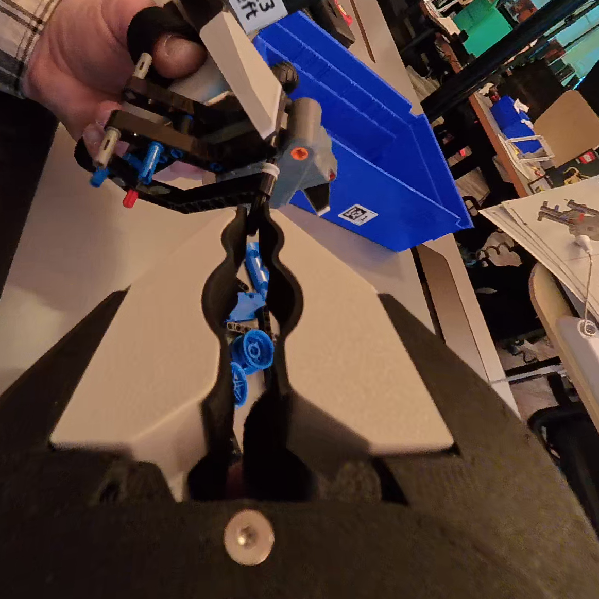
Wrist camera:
In this image, the depth of point (427, 86) is roughly 136.9 inches.
Point (320, 169) lies at roughly 6.2 inches from the camera.
Of point (245, 262) and point (37, 155), the camera is farther from point (245, 262).
As for point (274, 222) and point (16, 319), the farther away is point (16, 319).
Point (387, 325) lies at roughly 3.5 inches from the camera.
